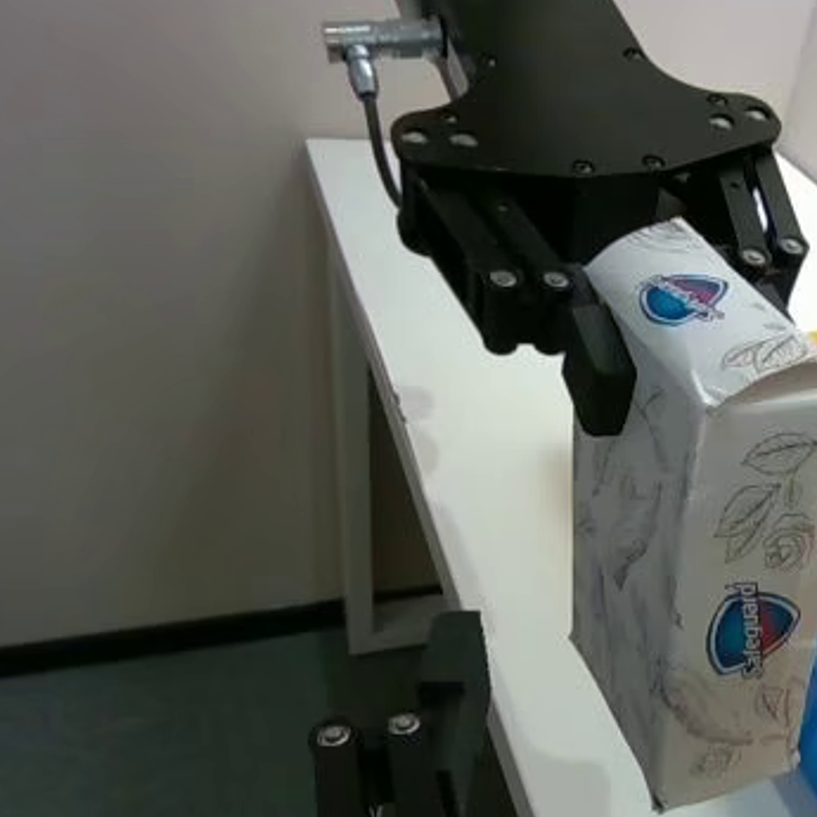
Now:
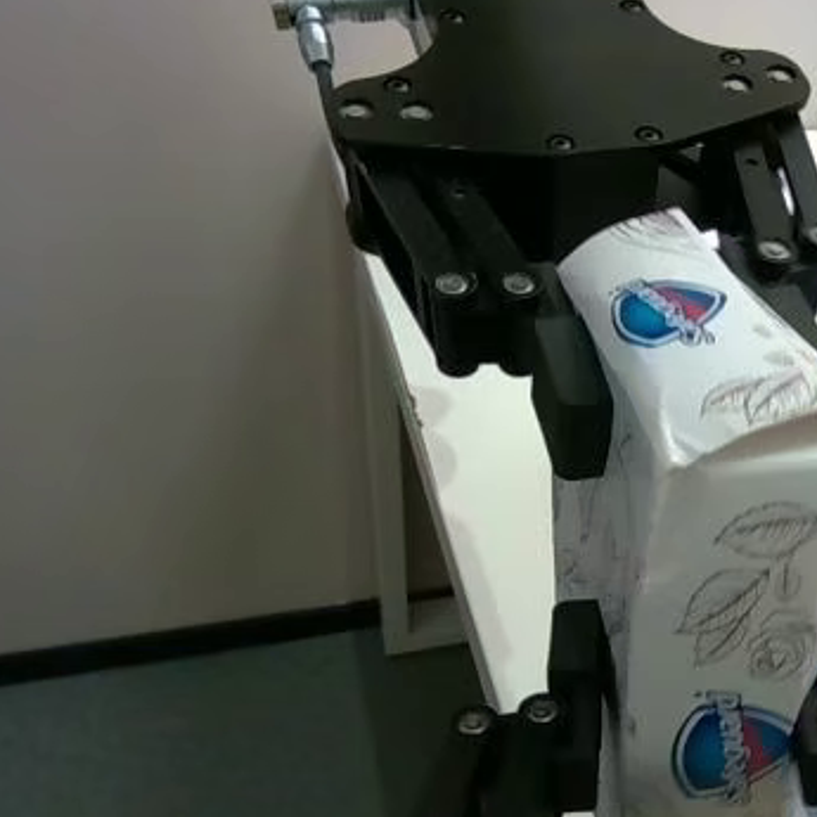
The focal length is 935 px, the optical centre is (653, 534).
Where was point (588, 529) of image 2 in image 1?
[600, 484]
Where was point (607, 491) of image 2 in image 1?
[624, 446]
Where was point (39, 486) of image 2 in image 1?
[7, 482]
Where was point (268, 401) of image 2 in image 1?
[240, 401]
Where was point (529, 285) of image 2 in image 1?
[564, 280]
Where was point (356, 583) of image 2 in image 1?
[321, 584]
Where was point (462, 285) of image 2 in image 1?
[512, 279]
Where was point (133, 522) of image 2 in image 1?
[101, 519]
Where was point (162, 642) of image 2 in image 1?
[126, 641]
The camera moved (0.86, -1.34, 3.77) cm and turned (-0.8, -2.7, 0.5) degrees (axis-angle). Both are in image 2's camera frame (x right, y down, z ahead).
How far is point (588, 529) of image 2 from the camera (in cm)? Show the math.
Match in image 1: (600, 484)
Lens distortion: small
With the camera's turn undone = (600, 484) rotated by (0.8, 2.7, -0.5) degrees = (644, 471)
Parallax in y = 471 - 529 = -58 px
Pixels from centre = 471 - 534 = -63 px
Depth = (focal length × move down - pixels from centre × move ahead) / parallax = (935 × (-1.34) - (-63) × 3.77) / (-58) = (-1252.9 - (-237.51)) / (-58) = -1015.39 / (-58) = 17.5 cm
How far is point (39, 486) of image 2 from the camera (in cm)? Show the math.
Match in image 1: (7, 482)
Lens distortion: too large to triangulate
Depth ≈ 101.5 cm
